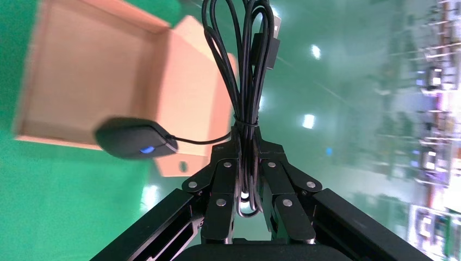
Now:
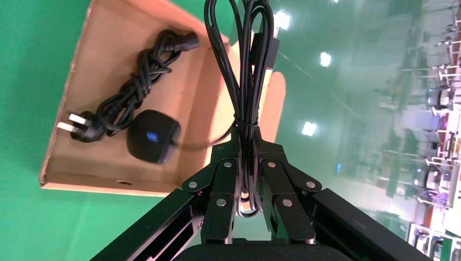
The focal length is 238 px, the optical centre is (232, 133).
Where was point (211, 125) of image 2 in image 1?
[162, 96]
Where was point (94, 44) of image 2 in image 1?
[55, 34]
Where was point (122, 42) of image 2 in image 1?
[79, 33]
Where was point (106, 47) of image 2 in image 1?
[66, 37]
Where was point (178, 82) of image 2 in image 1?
[132, 64]
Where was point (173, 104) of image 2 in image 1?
[130, 82]
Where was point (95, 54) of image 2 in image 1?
[57, 43]
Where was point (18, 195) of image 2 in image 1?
out of view
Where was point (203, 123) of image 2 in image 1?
[156, 95]
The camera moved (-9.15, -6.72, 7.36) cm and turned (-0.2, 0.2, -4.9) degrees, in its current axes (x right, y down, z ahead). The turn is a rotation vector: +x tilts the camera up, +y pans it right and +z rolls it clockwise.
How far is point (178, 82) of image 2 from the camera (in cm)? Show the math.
Same point in image 1: (132, 64)
Lens distortion: small
With the camera's turn undone = (132, 64) rotated by (0.2, -0.2, 4.9) degrees = (137, 55)
Shift in x = 137 - 178 = -41 px
Pixels from centre = 137 - 232 = -95 px
Depth = (focal length * move right - pixels from centre * move ahead) / shift = (238 * (-9.15) - (-95) * 7.36) / (-41) = (-2177.7 - (-699.2)) / (-41) = -1478.5 / (-41) = 36.1 cm
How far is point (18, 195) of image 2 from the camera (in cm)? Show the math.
Same point in image 1: out of view, so can't triangulate
Depth ≈ 25.3 cm
